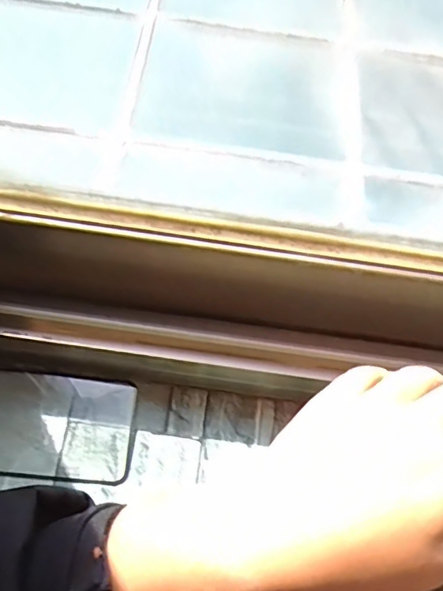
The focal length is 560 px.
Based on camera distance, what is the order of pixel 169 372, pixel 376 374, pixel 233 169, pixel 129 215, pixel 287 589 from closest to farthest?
1. pixel 287 589
2. pixel 376 374
3. pixel 129 215
4. pixel 169 372
5. pixel 233 169

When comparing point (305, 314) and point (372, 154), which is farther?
point (372, 154)

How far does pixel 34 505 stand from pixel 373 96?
6.716 feet

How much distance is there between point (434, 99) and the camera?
209.1 cm

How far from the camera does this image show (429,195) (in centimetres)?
184.6

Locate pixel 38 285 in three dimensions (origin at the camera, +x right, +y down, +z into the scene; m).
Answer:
(-0.120, -0.006, 0.362)

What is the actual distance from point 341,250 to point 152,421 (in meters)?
0.155

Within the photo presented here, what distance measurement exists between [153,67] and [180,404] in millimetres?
1927

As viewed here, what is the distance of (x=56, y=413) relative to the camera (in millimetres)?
341

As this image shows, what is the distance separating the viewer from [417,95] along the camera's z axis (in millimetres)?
2088

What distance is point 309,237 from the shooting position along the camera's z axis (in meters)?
0.329

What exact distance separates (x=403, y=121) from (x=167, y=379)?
1930 mm

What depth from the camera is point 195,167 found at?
1799 mm

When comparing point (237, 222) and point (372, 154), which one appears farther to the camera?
point (372, 154)

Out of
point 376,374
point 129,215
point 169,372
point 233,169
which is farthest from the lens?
point 233,169

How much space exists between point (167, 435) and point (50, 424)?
0.075m

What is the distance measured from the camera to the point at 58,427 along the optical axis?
0.337 metres

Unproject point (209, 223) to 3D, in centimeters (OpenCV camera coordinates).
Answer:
(-0.7, -3.9, 32.3)

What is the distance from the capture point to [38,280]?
1.188 ft

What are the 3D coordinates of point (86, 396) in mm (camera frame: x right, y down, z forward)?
(-87, 65, 349)

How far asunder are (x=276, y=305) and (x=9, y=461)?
198 millimetres

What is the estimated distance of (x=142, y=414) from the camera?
1.140ft

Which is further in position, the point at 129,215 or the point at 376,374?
the point at 129,215
